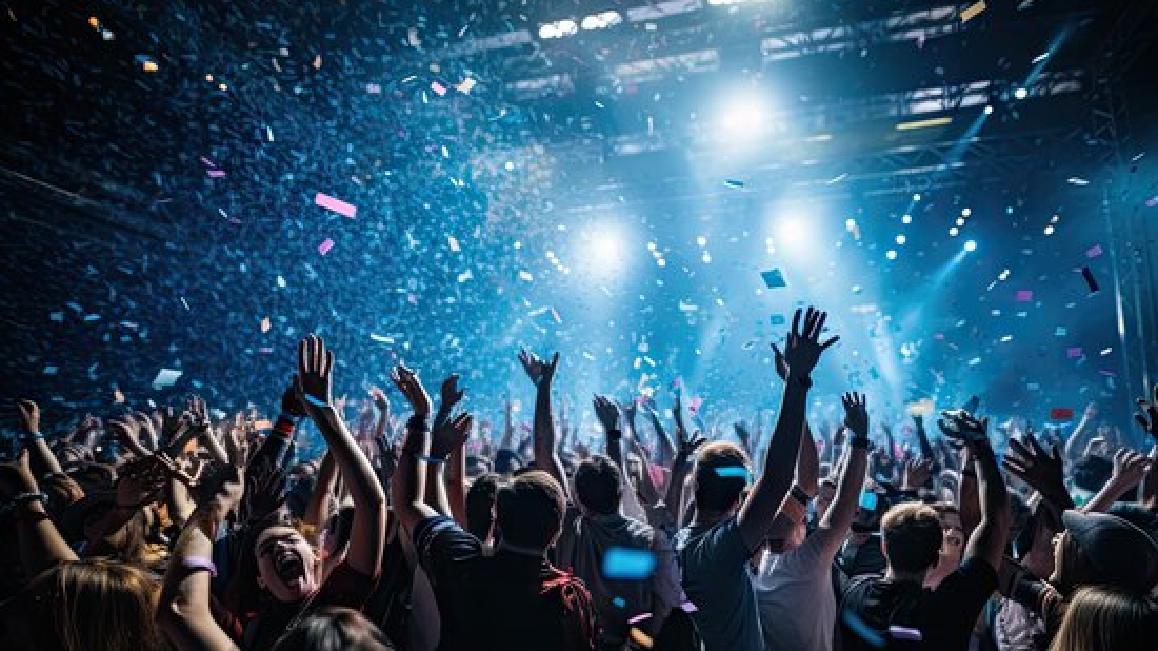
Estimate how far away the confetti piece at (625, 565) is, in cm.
275.0
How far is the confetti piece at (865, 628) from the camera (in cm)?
207.6
